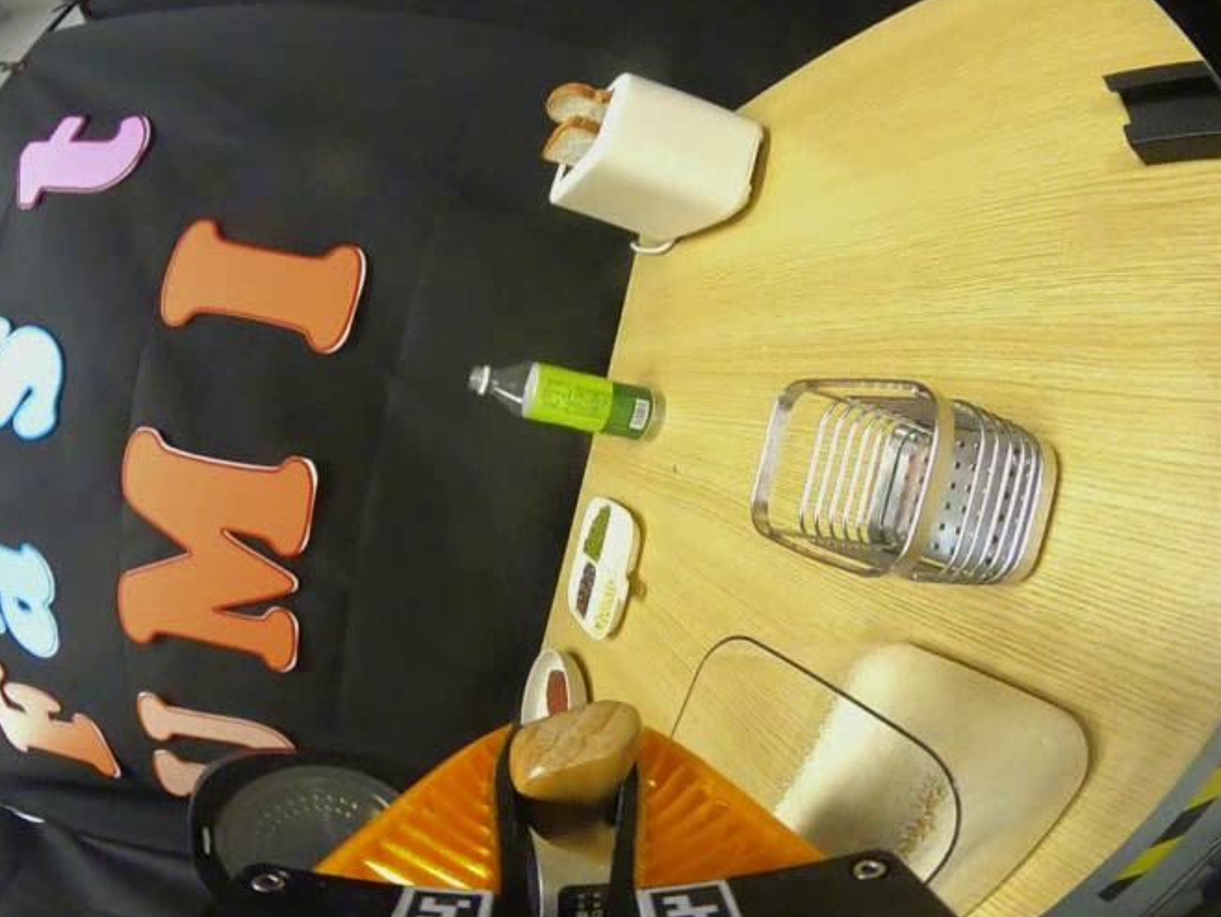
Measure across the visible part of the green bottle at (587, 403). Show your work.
Actual size ≈ 19.1 cm
Edges: (472, 376), (652, 419)
Apparent size = √((652 - 472)² + (419 - 376)²) = 185 px
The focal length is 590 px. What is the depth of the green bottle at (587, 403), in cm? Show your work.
Distance = focal length · actual size / apparent size = 590 · 19.1 / 185 = 60.9 cm
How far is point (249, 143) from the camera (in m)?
0.67
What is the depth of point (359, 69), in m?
0.68
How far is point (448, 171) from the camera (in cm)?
75.1
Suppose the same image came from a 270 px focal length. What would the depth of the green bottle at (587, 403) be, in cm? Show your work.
Distance = focal length · actual size / apparent size = 270 · 19.1 / 185 = 27.9 cm
